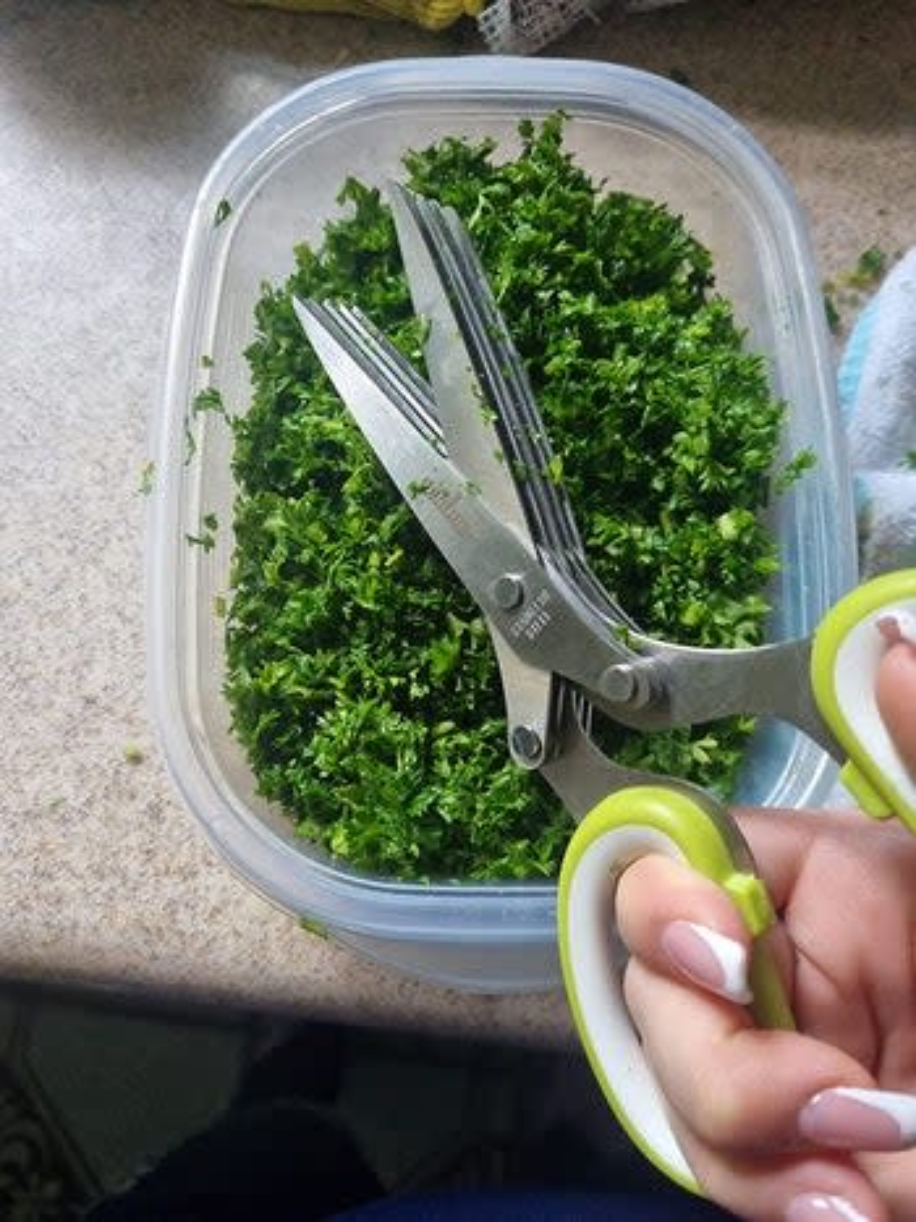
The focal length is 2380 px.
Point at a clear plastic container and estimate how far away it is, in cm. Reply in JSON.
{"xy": [213, 354], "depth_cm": 55.3}
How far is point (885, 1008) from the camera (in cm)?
41.7
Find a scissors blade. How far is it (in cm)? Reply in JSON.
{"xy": [454, 362], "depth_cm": 51.1}
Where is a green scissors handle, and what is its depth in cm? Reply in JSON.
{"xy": [605, 959], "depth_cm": 43.8}
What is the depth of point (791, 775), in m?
0.507
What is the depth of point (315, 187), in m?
0.574
